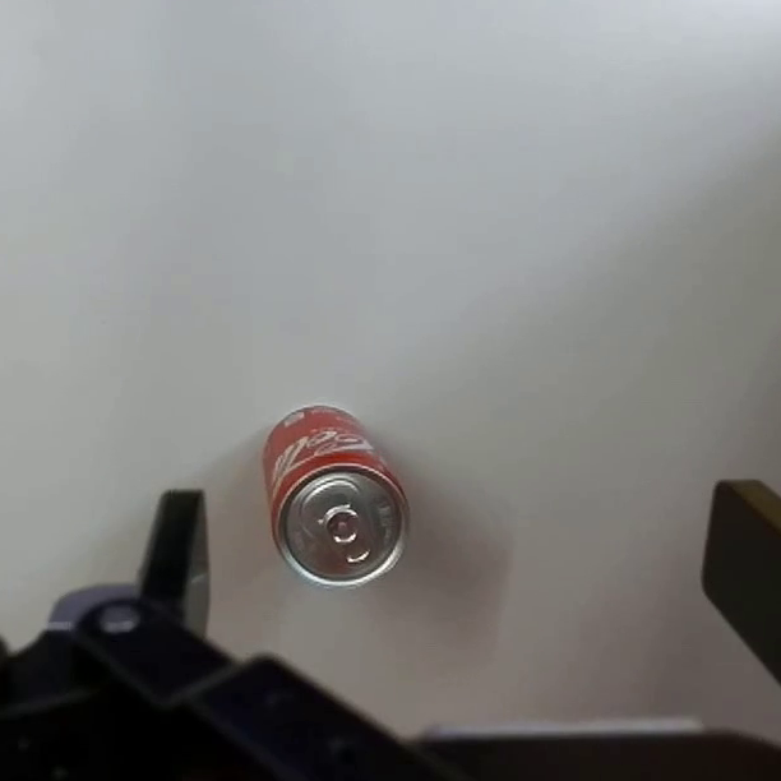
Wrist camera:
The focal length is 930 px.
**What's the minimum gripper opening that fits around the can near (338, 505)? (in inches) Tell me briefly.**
Somewhere near 2.1 in.

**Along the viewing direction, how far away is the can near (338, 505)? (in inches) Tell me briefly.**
Around 14.8 in.

